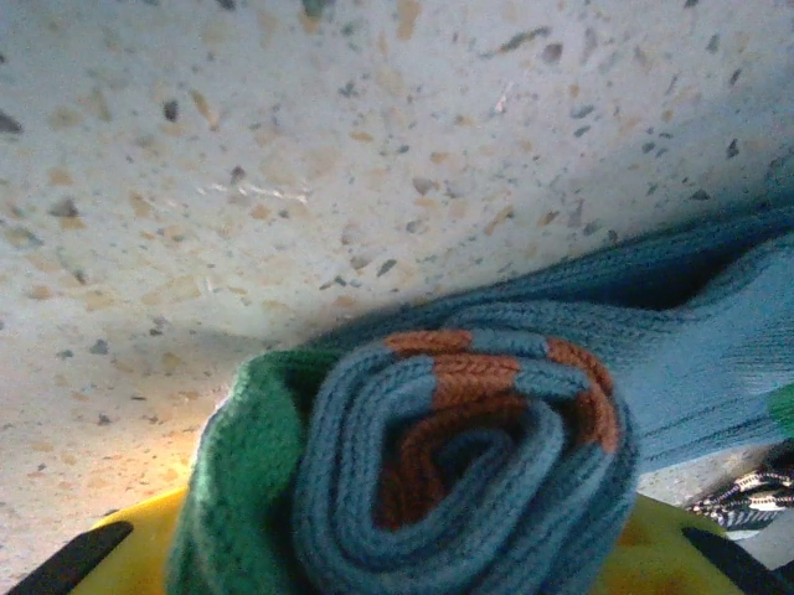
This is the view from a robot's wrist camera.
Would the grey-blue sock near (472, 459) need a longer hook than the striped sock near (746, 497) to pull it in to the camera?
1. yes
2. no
2. no
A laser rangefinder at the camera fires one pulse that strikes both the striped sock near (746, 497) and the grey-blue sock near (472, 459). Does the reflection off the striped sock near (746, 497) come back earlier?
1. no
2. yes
1. no
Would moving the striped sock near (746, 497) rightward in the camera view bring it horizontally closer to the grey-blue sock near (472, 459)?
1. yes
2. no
2. no
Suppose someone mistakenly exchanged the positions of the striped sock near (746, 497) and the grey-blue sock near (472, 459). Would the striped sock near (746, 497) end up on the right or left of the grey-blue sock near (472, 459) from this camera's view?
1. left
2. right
1. left
